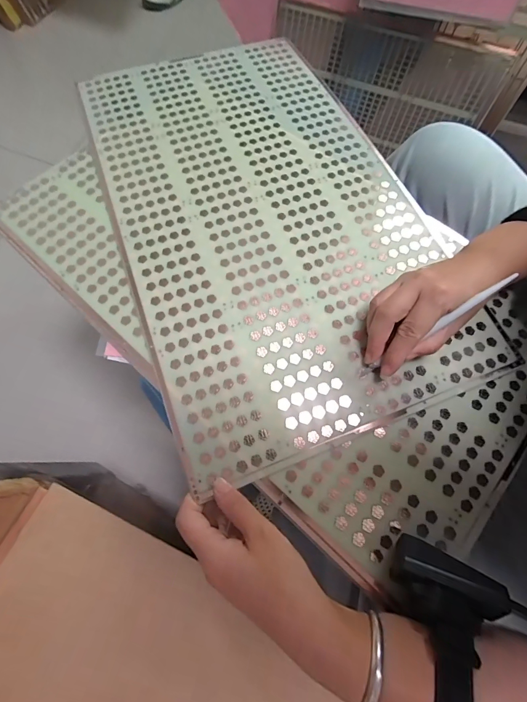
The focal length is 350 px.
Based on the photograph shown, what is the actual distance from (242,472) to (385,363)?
0.511 feet

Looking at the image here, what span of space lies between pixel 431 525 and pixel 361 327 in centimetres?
17.7

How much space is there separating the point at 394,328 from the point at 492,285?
88mm

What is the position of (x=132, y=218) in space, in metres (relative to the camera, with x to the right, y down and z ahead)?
(-0.147, -0.150, 0.376)

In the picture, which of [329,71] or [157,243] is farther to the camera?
[329,71]

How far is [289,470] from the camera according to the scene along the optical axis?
1.005ft

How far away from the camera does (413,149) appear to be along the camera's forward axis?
42.1 cm

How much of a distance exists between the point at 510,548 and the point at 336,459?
6.83 inches

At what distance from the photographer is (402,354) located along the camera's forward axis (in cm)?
30.4

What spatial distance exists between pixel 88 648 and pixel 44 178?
0.492m

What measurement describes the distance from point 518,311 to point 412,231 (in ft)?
0.432

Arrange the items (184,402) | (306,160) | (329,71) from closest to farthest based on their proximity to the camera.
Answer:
1. (184,402)
2. (306,160)
3. (329,71)

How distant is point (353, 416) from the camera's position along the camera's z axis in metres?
0.320

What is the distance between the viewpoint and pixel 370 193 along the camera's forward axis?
1.298 feet

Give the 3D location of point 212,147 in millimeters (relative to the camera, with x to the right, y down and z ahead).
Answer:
(-64, -253, 415)

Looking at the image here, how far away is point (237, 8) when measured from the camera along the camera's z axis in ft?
1.895

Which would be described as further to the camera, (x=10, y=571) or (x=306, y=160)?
(x=306, y=160)

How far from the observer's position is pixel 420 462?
313mm

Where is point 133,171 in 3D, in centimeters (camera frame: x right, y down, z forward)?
(-15.6, -21.5, 40.0)

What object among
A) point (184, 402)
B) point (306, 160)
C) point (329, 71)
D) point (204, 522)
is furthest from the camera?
point (329, 71)

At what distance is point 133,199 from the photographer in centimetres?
38.5

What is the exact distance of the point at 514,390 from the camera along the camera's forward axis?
1.096 feet
